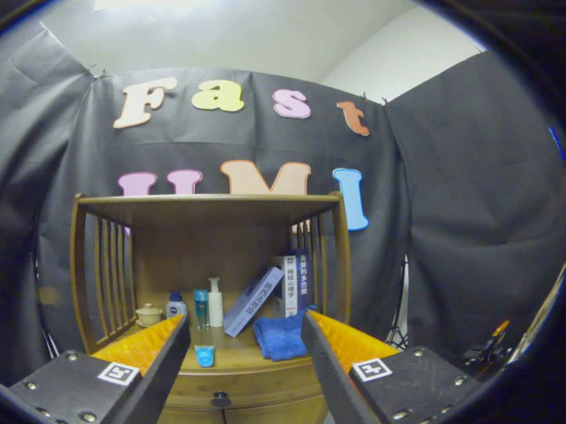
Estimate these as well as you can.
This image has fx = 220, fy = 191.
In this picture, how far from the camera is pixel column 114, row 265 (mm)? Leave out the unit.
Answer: 454
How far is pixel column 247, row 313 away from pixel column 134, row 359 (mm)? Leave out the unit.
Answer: 515
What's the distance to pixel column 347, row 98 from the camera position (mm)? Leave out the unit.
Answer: 1227
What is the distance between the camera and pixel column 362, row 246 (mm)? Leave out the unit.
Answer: 939
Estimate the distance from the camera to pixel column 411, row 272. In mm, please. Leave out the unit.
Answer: 984
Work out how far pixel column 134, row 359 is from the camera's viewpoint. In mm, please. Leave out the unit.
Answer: 62
